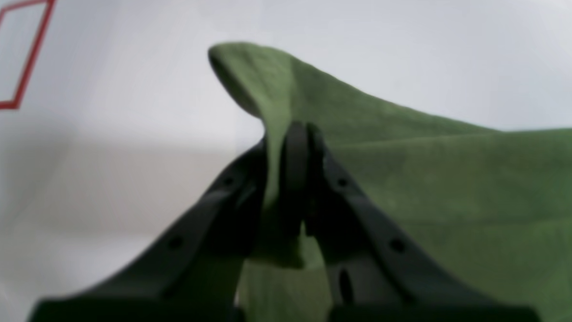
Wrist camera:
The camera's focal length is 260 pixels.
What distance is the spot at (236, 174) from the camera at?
Seen from the camera, the spot at (236, 174) lies at a depth of 89 millimetres.

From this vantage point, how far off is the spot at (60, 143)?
From the viewpoint of this photo, the spot at (60, 143) is 237 millimetres away.

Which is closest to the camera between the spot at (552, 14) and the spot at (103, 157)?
Looking at the spot at (552, 14) and the spot at (103, 157), the camera sits closer to the spot at (103, 157).

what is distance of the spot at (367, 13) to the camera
The camera depth at the spot at (367, 13) is 291 millimetres.

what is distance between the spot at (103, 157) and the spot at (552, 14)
From the spot at (103, 157) to the spot at (552, 14) it is 475 millimetres.

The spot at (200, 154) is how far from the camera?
Relative to the camera, the spot at (200, 154) sits at a depth of 235 millimetres.

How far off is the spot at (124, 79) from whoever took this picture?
Relative to the camera, the spot at (124, 79) sits at a depth of 263 millimetres.

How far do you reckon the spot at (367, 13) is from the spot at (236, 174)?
Measured point to point, the spot at (367, 13) and the spot at (236, 174) are 286 millimetres apart.

